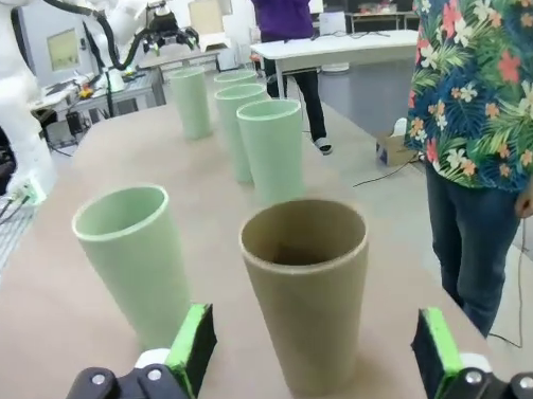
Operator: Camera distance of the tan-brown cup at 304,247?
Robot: 29.5 centimeters
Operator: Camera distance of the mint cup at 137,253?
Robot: 28.0 centimeters
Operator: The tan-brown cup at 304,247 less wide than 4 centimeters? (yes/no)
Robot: no
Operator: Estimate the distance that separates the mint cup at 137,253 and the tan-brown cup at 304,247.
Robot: 13.3 centimeters
